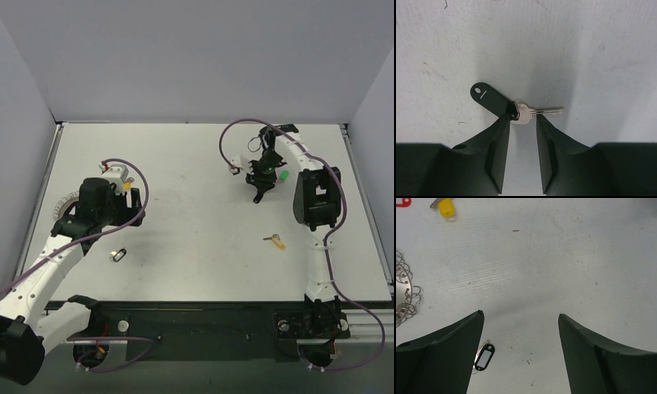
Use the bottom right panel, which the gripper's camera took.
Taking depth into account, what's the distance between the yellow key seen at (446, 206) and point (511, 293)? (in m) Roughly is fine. 0.17 m
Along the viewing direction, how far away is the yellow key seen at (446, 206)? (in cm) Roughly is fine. 25 cm
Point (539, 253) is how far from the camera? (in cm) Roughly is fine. 29 cm
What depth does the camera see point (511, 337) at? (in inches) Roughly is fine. 11 in
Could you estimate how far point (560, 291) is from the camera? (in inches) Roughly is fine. 12 in
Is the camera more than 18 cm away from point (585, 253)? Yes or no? yes
